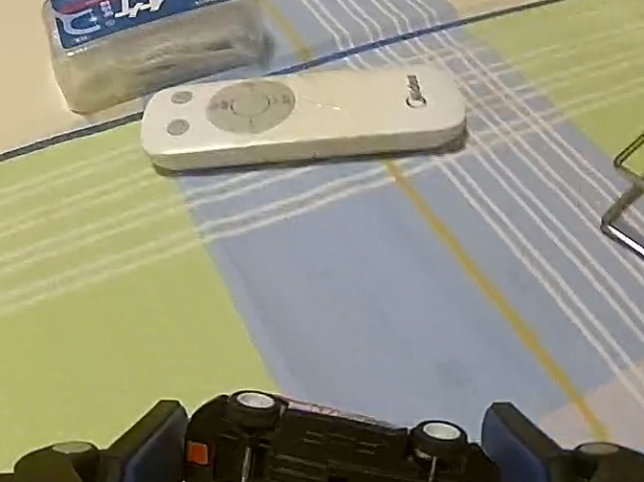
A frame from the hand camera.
[request] Estimate the camera's range to the white remote @ (342,112). I need it in mm.
[reply] about 245 mm
[request] What is the depth value of the black toy car @ (277,466), in mm?
[reply] about 138 mm
